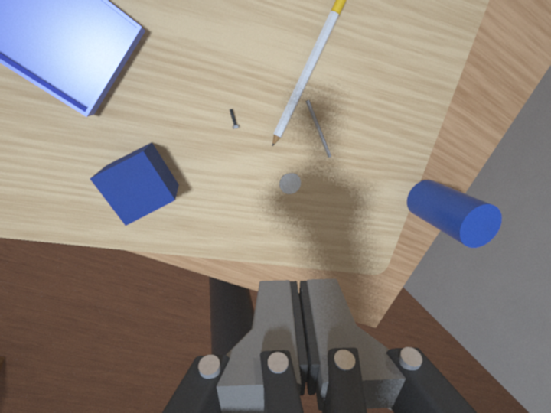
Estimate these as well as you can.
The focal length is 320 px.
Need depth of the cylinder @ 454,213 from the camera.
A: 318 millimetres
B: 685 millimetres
A
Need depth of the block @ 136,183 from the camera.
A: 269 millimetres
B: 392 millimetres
A
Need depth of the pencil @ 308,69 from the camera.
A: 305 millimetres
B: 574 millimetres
A
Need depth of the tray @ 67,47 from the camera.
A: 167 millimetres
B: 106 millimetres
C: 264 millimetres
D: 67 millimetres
C
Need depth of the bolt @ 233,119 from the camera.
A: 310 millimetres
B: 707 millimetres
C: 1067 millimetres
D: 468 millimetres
A
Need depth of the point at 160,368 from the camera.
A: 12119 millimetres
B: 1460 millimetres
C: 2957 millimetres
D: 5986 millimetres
B
